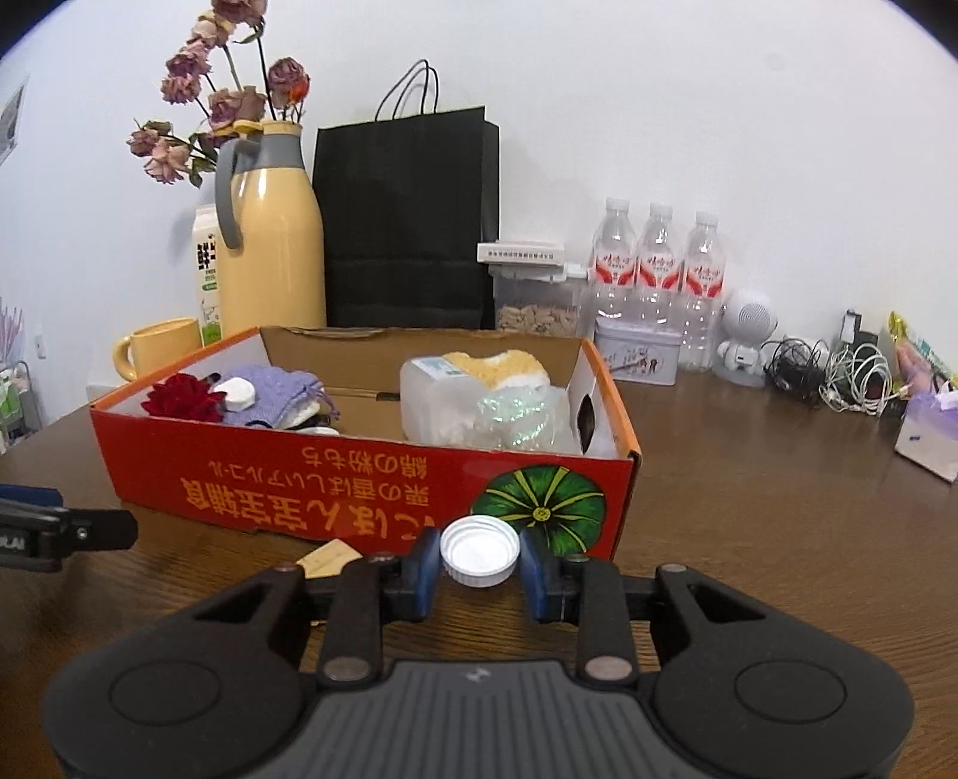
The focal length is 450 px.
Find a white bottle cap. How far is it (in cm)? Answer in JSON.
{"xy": [480, 547], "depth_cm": 12.0}
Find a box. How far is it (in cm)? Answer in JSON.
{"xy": [367, 488], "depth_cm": 19.4}
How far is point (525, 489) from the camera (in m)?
0.183
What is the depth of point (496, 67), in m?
0.487
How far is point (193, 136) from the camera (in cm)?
46.5
